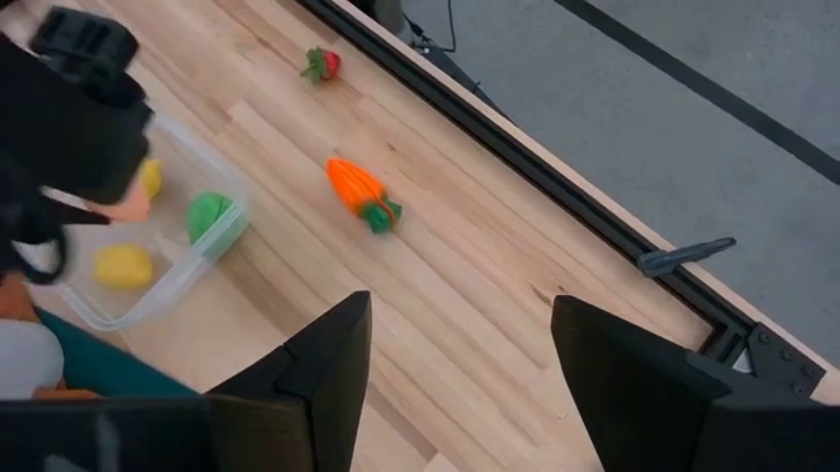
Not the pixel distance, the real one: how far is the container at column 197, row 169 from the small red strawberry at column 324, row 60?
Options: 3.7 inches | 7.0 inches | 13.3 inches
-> 7.0 inches
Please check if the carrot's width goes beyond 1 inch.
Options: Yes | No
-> Yes
